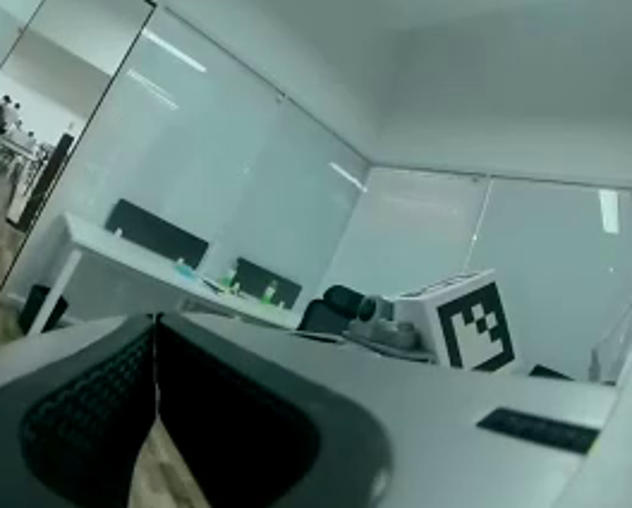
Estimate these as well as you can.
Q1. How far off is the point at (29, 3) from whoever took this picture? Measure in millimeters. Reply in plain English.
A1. The z-distance from the camera to the point at (29, 3) is 656 mm.

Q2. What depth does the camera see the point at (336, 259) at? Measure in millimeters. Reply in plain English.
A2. The point at (336, 259) lies at roughly 3316 mm from the camera.

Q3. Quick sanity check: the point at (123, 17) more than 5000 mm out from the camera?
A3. no

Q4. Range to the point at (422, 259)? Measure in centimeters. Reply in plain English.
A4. The point at (422, 259) has a depth from the camera of 290.5 cm.

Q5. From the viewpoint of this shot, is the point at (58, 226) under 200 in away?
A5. yes

